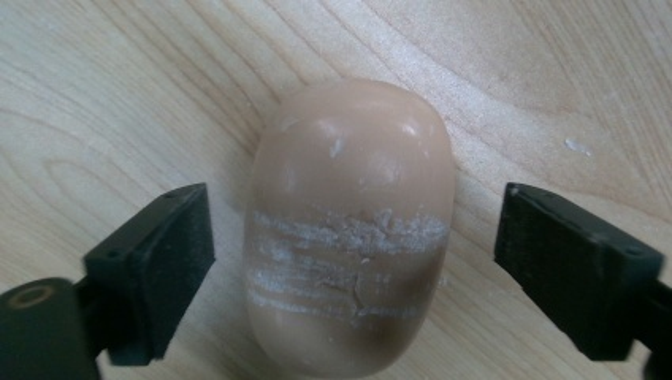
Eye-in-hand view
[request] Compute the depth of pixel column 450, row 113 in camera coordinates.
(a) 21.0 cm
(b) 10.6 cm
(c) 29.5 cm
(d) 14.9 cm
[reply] (b)
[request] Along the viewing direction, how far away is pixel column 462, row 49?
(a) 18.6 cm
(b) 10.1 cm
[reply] (b)
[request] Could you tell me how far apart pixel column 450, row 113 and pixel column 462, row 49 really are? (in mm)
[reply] 18 mm.
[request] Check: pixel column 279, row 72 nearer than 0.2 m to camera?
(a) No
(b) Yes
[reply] (b)
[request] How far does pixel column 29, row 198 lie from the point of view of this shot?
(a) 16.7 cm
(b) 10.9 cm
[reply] (b)
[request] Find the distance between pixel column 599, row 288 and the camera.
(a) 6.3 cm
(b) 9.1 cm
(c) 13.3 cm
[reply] (a)
